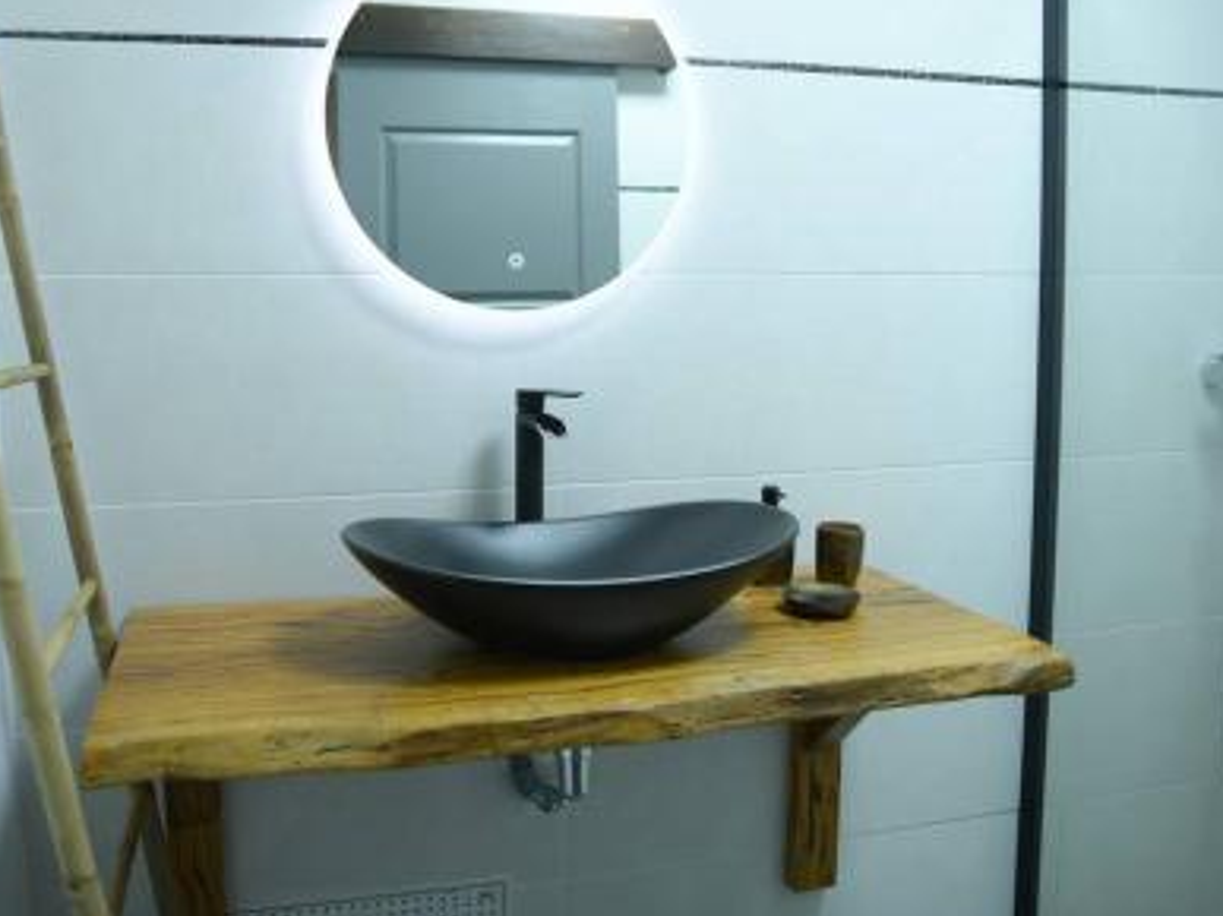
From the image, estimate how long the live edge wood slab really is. It's about 1.19 meters long.
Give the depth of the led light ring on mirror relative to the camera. About 1.82 meters from the camera.
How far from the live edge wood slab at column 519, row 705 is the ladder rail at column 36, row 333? Estimated: 0.82 meters.
